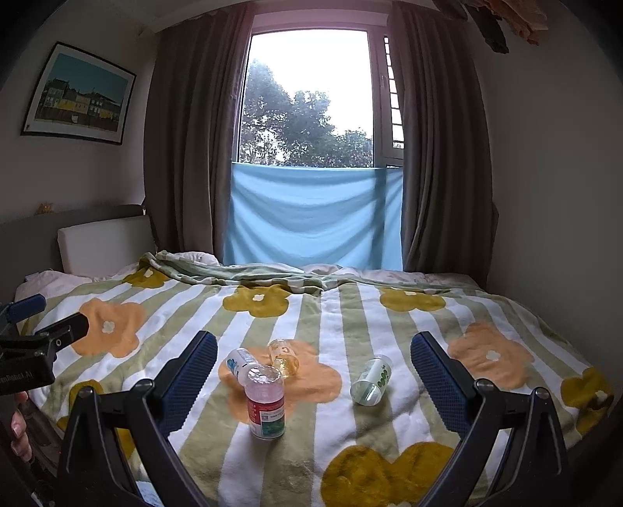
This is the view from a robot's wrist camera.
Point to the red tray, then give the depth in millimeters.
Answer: Not visible.
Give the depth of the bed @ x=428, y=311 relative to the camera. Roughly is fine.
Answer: 677 mm.
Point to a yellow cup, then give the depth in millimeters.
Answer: x=284, y=357, 476 mm
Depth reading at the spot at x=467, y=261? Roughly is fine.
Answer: 1198 mm.
